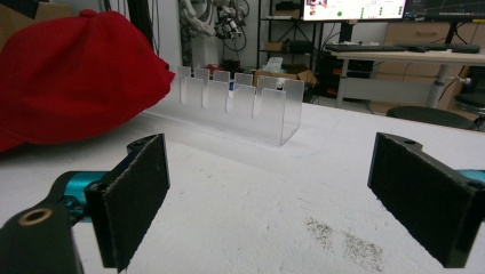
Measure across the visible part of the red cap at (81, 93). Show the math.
Actual span: about 12.6 cm
Endpoints: (60, 19), (93, 134)
Span in the image = sqrt((93 - 60)^2 + (134 - 19)^2) = 120 px
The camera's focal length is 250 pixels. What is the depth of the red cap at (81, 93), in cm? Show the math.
Distance = focal length * actual span / span in the image = 250 * 12.6 / 120 = 26.2 cm
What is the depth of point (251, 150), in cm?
28.7
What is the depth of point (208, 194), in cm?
21.2
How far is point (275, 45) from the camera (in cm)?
301.9
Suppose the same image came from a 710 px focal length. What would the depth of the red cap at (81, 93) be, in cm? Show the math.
Distance = focal length * actual span / span in the image = 710 * 12.6 / 120 = 74.5 cm
